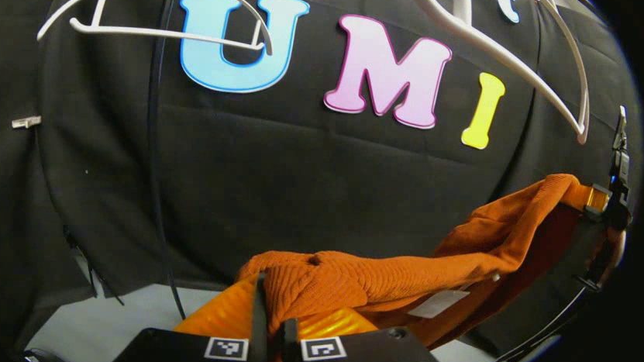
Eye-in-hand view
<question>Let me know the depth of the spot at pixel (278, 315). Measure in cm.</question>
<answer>~9.9 centimetres</answer>
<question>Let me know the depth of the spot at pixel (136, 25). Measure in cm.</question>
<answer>~38.4 centimetres</answer>
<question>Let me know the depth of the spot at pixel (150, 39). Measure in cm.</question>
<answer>~42.0 centimetres</answer>
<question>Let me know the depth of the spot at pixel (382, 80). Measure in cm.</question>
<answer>~63.9 centimetres</answer>
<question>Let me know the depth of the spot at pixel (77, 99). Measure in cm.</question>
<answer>~41.6 centimetres</answer>
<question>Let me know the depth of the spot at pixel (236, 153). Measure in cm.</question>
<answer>~67.0 centimetres</answer>
